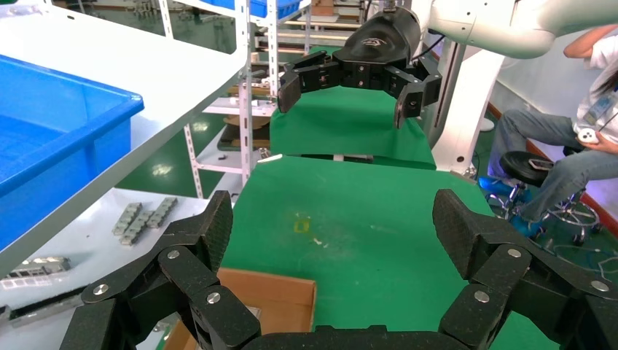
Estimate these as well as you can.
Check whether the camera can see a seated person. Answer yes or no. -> Yes
